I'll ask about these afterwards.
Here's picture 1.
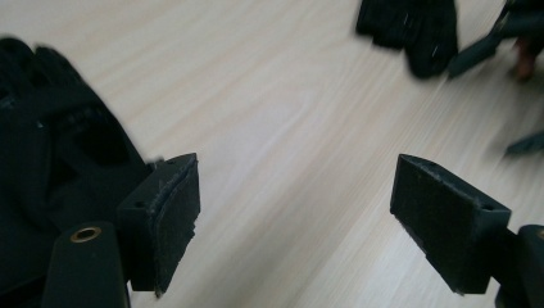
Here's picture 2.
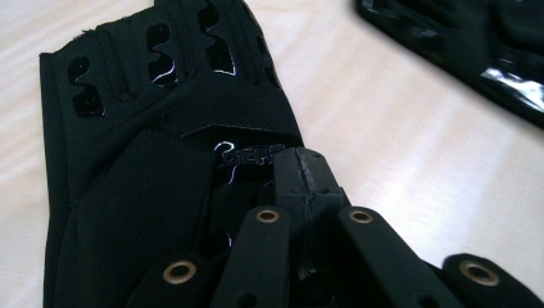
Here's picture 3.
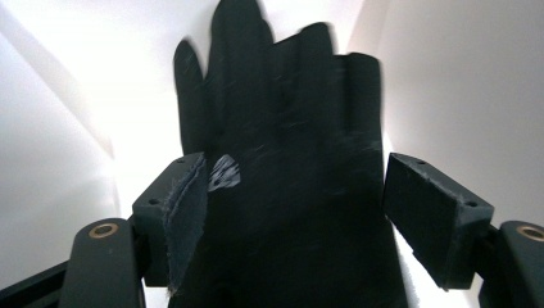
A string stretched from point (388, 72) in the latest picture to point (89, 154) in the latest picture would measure 0.256 meters.
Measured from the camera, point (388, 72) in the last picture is 0.247 meters away.
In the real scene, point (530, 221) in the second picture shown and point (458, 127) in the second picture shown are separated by 0.052 meters, point to point.
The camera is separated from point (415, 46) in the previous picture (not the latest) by 0.152 meters.
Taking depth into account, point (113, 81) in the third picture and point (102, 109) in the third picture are 0.029 meters apart.
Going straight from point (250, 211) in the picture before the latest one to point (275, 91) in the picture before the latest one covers 0.065 meters.
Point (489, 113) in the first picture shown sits 0.233 meters from the camera.
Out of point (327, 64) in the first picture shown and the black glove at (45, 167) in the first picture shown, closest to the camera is the black glove at (45, 167) in the first picture shown.
